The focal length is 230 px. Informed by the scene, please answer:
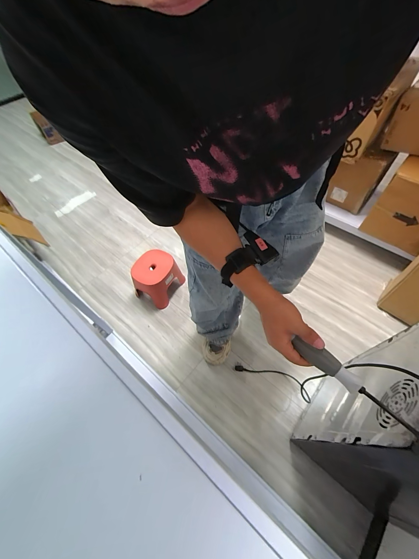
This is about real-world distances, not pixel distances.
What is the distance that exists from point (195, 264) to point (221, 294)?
0.138m

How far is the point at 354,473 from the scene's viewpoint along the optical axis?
32.77 inches

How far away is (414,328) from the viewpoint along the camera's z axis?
0.542 m

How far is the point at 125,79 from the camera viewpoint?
22.0 cm

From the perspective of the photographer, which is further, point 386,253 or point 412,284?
point 386,253

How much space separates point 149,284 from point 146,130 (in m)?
0.914

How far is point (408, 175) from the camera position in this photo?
1.052 meters

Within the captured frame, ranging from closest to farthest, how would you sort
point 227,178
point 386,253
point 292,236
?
point 227,178, point 292,236, point 386,253

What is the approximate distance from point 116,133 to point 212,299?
1.907ft

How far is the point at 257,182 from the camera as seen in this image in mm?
326

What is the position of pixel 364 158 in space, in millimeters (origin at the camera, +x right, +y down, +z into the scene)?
(759, -594, 1143)

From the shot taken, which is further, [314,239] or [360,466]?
[360,466]

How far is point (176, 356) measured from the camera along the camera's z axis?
109.2cm

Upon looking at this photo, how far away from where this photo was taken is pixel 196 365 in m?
1.074

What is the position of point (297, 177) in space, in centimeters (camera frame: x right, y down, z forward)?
(12.1, -14.1, 32.3)

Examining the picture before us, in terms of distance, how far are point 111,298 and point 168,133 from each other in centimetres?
116.0

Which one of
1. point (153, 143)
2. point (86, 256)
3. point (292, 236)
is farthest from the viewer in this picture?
point (86, 256)

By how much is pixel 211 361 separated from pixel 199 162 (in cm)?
90.8

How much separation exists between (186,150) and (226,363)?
3.233ft

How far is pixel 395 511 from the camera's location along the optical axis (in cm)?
69.0

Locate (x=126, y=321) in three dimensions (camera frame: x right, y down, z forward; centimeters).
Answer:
(-42.6, 21.7, 120.0)

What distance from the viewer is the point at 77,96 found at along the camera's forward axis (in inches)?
8.15

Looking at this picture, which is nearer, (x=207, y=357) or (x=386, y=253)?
(x=207, y=357)
